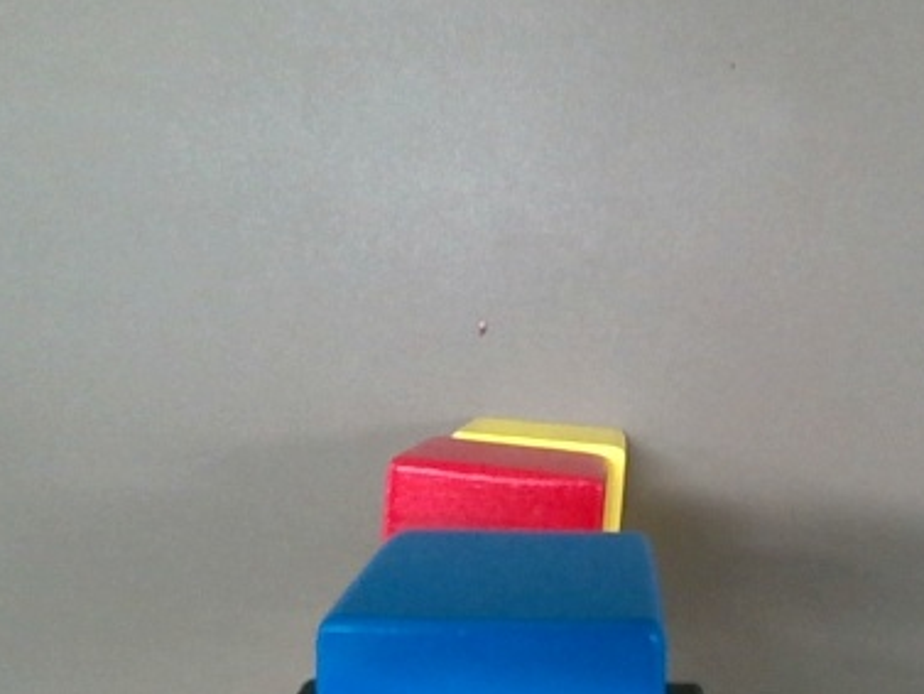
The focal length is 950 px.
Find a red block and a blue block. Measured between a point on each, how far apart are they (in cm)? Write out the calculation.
Red block: at (447, 484), depth ≈ 20.8 cm
Blue block: at (491, 663), depth ≈ 13.0 cm
Offset in the image plane ≈ 2.3 cm
Depth offset = 20.8 - 13.0 = 7.8 cm
Total distance = √(offset in the image plane² + depth offset²) = √(2.3² + 7.8²) = 8.1 cm
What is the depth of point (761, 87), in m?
0.297
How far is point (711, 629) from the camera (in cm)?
30.8
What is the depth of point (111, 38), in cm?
30.6
